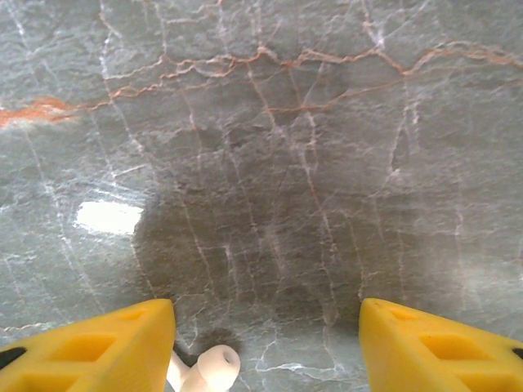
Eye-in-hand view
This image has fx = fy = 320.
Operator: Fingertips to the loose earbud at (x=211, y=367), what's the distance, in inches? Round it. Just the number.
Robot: 1
